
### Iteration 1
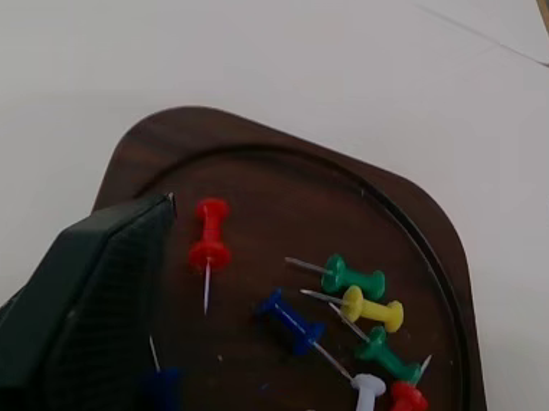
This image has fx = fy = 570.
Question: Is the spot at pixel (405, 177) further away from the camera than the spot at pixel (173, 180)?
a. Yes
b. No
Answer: a.


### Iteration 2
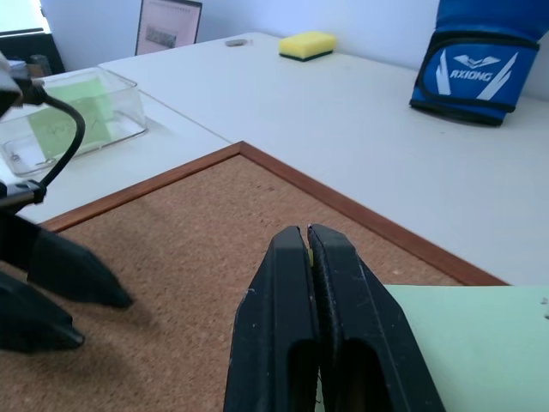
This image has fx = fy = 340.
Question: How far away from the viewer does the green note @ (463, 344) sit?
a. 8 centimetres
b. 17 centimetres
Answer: a.

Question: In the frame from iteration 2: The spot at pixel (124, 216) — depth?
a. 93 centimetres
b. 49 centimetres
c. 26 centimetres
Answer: c.

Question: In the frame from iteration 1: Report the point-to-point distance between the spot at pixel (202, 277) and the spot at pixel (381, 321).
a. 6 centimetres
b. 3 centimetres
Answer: a.

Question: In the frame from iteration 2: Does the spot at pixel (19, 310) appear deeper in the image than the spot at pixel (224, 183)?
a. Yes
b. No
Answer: b.

